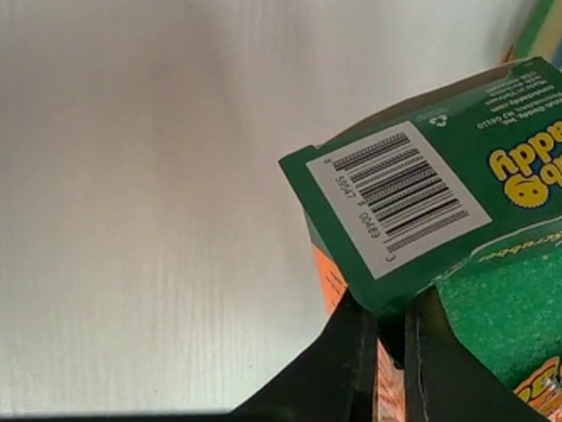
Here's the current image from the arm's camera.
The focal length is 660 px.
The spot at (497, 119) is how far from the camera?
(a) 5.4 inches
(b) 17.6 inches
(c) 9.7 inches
a
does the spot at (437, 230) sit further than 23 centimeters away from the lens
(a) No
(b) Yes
a
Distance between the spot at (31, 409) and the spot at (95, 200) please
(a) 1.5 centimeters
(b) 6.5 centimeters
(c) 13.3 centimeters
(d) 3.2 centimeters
b
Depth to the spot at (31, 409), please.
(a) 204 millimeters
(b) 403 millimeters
a
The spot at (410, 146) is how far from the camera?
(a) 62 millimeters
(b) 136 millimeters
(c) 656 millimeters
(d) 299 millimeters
b
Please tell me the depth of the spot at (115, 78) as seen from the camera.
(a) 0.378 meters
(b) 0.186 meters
b
